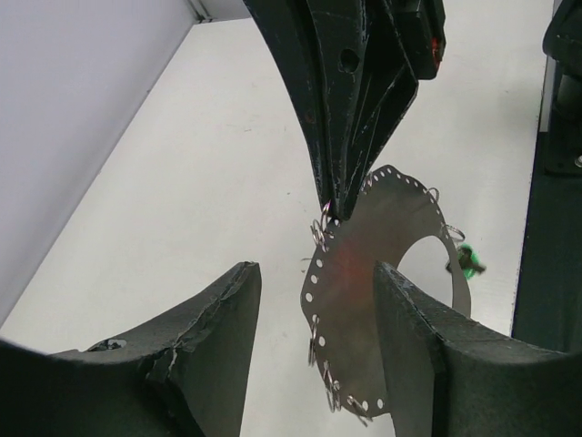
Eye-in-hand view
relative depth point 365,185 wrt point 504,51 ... -29.4 cm
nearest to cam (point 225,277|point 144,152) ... Point 225,277
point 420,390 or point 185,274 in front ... Point 420,390
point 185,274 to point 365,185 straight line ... 39.0 cm
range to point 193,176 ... 66.1 cm
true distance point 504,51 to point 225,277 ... 57.2 cm
